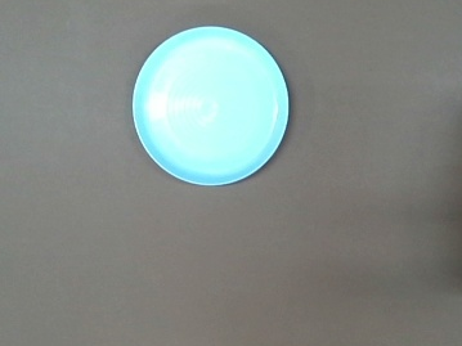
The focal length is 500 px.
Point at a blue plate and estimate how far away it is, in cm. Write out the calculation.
Location: (211, 102)
Opposite edges: (210, 27), (210, 184)
Apparent span = 184 - 27 = 157 px
True span: about 18.3 cm
Depth = focal length * true span / apparent span = 500 * 18.3 / 157 = 58.3 cm
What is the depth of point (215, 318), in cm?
64.1
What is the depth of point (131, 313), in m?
0.643
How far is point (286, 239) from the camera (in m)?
0.626
